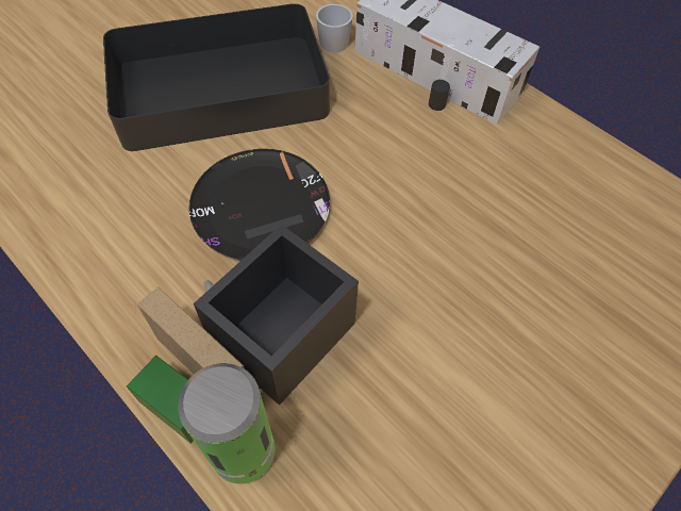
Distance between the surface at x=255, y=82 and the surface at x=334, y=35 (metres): 0.114 m
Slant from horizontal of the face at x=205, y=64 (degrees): 0 degrees
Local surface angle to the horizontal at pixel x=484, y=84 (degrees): 90 degrees
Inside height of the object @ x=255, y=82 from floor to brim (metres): 0.048 m
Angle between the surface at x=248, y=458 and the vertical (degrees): 0 degrees
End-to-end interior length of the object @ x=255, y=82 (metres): 0.240 m
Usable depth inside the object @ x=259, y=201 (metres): 0.008 m
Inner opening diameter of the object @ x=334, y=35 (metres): 0.041 m
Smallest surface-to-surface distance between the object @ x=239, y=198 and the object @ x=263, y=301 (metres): 0.011 m
